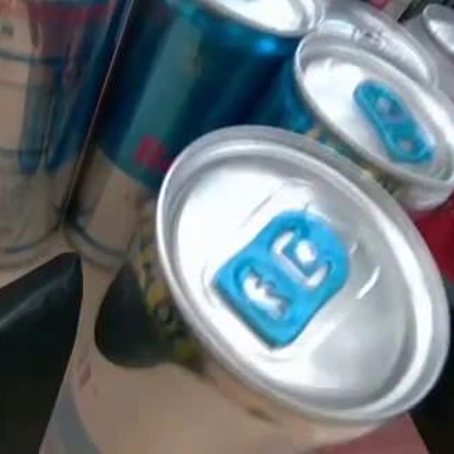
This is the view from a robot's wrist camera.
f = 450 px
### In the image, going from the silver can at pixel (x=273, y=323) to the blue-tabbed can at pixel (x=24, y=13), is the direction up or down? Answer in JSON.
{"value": "up"}

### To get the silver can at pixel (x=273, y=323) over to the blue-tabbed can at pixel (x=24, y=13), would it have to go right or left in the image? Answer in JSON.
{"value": "left"}

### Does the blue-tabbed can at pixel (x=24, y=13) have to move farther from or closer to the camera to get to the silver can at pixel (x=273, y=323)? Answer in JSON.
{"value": "closer"}

